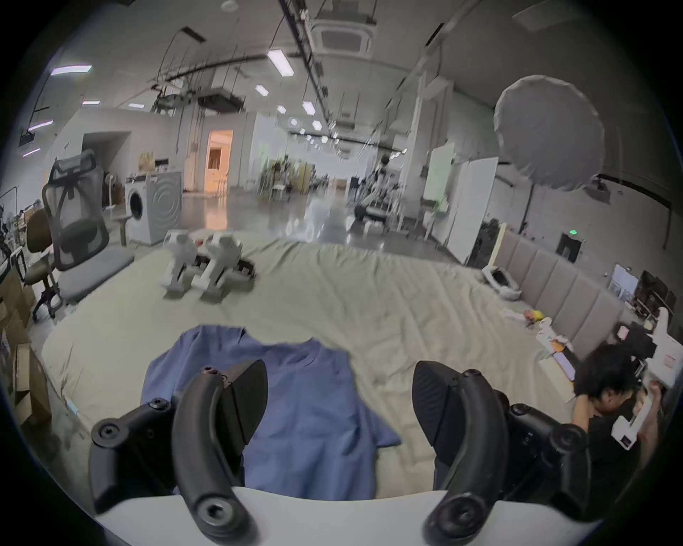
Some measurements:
Between the point at [332, 292] and the point at [371, 396], the more distant from the lens is the point at [332, 292].
The distance from the camera to the point at [287, 281] is 64.7 centimeters.
The distance from the point at [371, 396] to the point at [225, 345] is 31.5 centimeters.
The point at [176, 327] sits 36.6 centimeters from the camera.
Between the point at [449, 272] and the point at [295, 341], the one closer to the camera is the point at [295, 341].
The vector from the point at [332, 292] to the point at [295, 341] has a length of 23.8 centimeters.
The point at [176, 327] and the point at [449, 272] are 115.4 centimeters apart.
